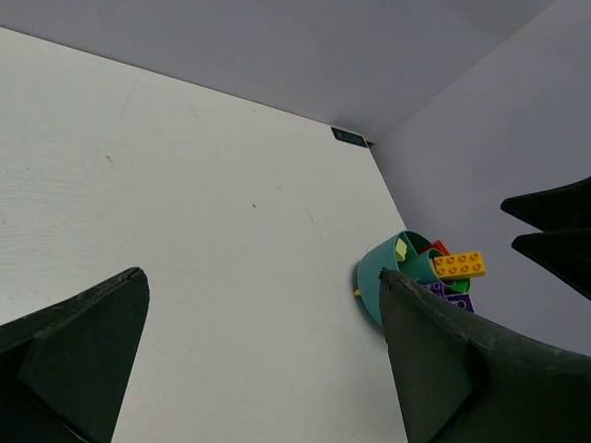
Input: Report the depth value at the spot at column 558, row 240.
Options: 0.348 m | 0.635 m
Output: 0.348 m
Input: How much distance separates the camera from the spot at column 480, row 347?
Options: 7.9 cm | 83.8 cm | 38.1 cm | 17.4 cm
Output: 7.9 cm
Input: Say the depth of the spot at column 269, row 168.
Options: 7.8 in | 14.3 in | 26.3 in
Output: 26.3 in
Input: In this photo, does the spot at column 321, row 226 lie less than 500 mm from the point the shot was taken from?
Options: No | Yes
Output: No
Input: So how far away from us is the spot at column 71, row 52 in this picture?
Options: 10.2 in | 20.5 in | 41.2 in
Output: 20.5 in
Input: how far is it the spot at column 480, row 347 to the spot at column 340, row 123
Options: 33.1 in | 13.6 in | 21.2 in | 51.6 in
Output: 33.1 in
